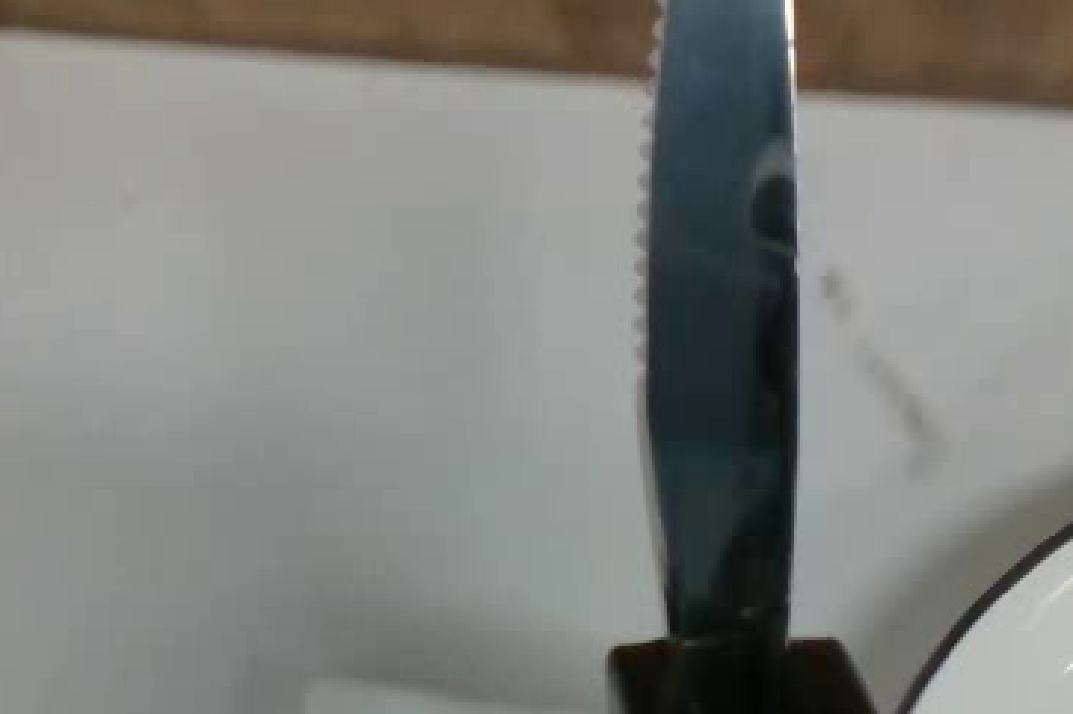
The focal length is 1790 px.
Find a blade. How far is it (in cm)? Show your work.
Pixel: (721, 223)
Endpoints: (647, 231), (795, 231)
Size in the image = 795 − 647 = 148 px
True size ≈ 1.4 cm
Distance = focal length × true size / size in the image = 1790 × 1.4 / 148 = 16.9 cm
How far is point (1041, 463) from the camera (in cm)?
36.6
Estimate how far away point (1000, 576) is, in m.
0.37
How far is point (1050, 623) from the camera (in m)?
0.35
